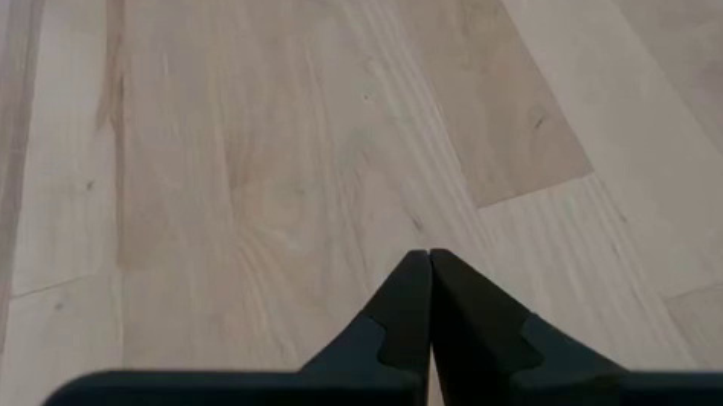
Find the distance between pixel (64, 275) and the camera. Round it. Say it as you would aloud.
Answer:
twenty centimetres
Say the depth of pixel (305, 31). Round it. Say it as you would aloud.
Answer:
twenty-four centimetres
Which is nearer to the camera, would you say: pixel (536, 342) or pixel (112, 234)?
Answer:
pixel (536, 342)
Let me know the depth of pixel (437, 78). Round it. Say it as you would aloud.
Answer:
twenty-one centimetres
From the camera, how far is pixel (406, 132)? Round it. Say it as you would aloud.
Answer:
twenty centimetres
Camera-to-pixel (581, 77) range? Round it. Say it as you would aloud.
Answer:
twenty centimetres
